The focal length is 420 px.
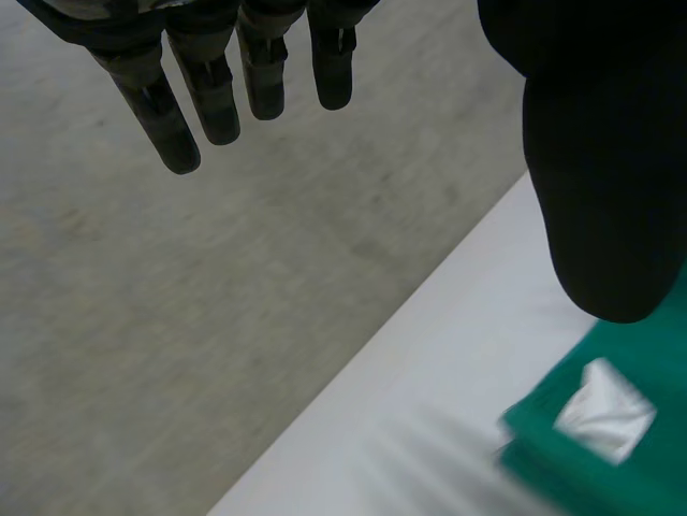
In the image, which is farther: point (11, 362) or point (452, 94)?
point (452, 94)

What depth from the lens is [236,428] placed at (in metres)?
0.596

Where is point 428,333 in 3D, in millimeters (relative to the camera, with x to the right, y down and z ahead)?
(102, 87, 510)

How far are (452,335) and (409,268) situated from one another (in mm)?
240

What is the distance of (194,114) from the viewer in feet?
1.993

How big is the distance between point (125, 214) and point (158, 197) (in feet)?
0.162

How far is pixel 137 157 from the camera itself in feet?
1.916

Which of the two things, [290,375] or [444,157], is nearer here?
[290,375]

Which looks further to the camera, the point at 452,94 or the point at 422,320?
the point at 452,94

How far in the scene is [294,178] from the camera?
646mm

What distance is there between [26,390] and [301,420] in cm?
35.3

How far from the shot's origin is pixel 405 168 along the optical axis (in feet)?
2.301

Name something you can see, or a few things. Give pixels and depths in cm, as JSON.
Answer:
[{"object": "label", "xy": [604, 409], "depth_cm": 24.8}]

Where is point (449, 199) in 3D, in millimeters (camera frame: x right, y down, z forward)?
(179, -107, 722)

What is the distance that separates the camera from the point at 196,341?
58.9 cm

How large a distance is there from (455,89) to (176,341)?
0.617m

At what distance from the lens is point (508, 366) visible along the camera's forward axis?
0.345 meters

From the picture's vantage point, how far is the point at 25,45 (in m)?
0.554
